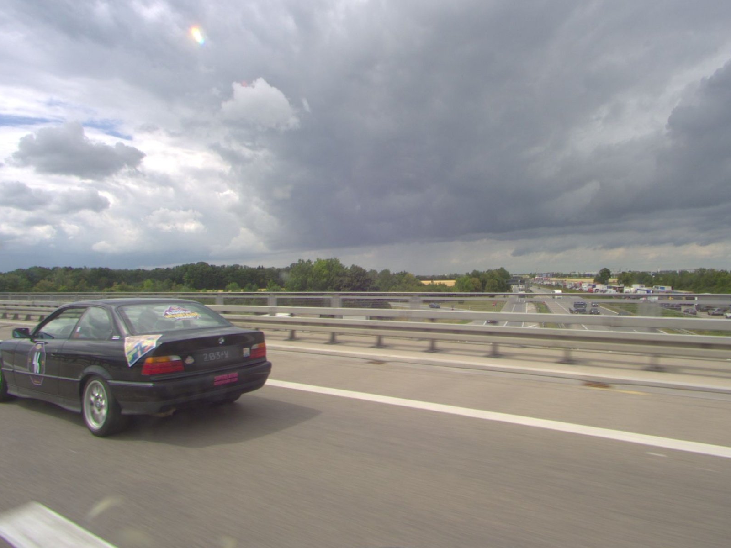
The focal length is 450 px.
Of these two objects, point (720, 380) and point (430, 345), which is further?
point (430, 345)

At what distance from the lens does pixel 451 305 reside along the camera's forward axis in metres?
10.1

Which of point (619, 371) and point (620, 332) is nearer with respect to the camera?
point (619, 371)

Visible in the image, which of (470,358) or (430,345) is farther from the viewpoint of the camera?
(430,345)

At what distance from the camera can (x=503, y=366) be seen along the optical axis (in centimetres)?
767

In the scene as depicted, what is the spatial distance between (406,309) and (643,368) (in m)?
5.15

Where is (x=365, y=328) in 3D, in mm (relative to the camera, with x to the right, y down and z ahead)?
(11, 1150, 9866)

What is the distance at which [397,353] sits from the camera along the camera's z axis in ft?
29.9

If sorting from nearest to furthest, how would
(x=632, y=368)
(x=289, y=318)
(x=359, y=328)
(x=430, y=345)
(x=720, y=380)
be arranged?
(x=720, y=380), (x=632, y=368), (x=430, y=345), (x=359, y=328), (x=289, y=318)

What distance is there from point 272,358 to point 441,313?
5008mm

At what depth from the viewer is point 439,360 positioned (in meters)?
8.29

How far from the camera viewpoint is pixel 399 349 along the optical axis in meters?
9.53

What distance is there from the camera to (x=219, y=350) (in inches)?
162

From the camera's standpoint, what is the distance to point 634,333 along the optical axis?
7.96m

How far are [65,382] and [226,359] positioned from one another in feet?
7.19

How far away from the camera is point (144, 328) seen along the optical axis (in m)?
5.15

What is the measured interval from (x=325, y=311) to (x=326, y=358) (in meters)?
1.66

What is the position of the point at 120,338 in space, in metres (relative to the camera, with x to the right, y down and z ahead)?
(-2.71, 0.69, 5.12)

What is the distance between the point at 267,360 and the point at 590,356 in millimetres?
6267

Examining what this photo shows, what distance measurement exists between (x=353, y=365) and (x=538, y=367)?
3333mm

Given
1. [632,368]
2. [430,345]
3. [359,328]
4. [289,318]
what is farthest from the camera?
[289,318]

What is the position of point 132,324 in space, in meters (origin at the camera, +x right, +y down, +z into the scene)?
(-2.54, 0.54, 5.05)

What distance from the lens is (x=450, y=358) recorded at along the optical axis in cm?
850
